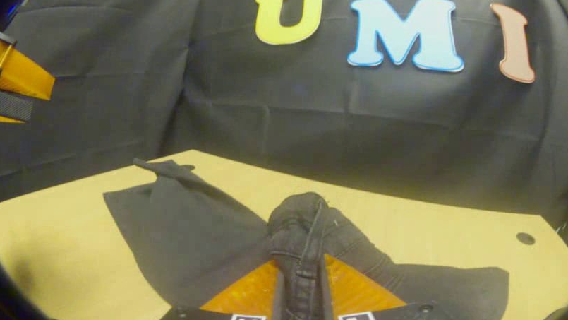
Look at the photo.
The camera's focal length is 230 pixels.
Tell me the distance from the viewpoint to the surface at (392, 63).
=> Around 63.2 centimetres.
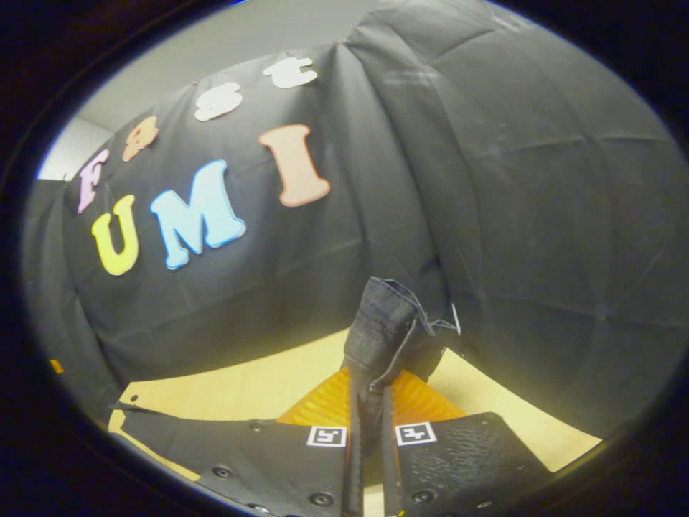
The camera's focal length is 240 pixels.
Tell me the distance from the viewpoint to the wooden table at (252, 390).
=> Around 47.4 centimetres.
